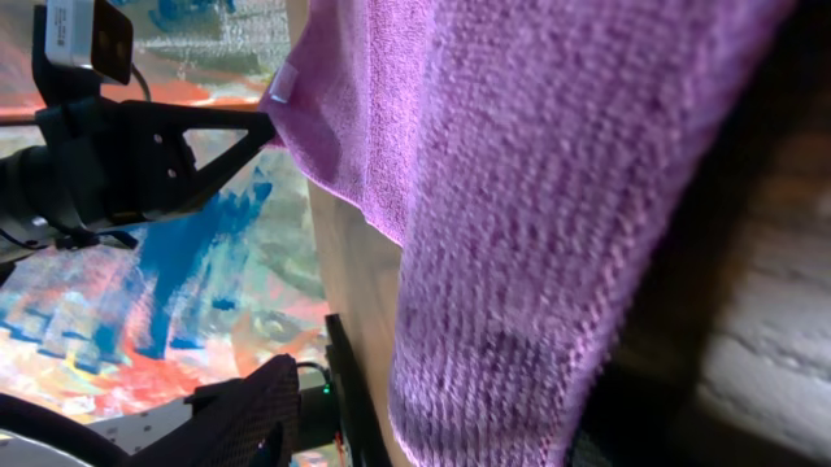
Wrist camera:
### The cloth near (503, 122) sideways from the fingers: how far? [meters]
right by 0.014m

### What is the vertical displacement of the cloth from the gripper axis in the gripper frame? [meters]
up by 0.059m

